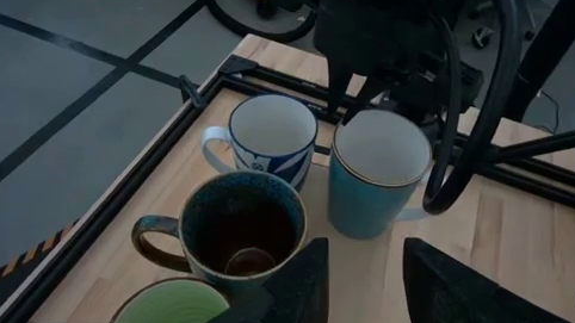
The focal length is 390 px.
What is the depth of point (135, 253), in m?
0.540
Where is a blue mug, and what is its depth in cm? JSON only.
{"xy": [383, 148], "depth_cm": 36.3}
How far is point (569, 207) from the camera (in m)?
0.703
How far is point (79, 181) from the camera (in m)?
1.482
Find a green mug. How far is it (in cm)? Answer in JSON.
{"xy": [179, 302], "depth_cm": 27.5}
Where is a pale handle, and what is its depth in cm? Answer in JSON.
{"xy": [216, 134], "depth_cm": 37.0}
